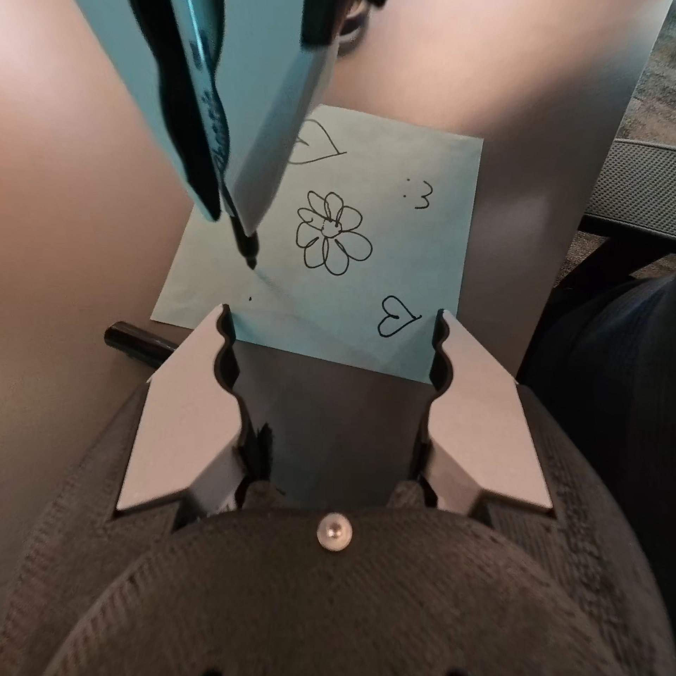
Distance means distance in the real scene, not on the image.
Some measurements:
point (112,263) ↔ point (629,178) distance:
390 mm
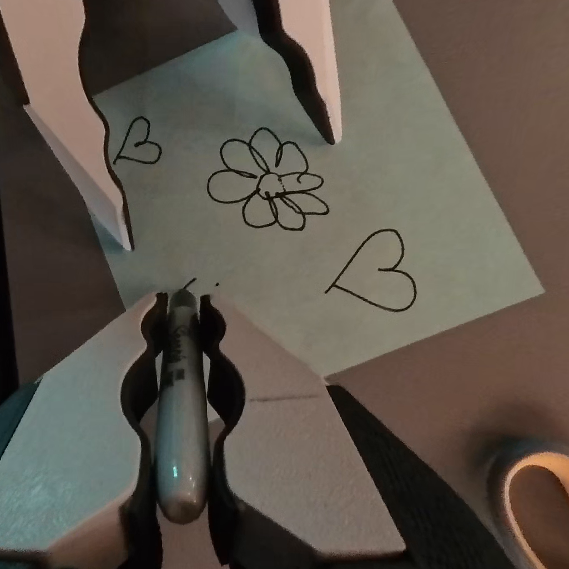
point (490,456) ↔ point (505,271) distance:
72 mm
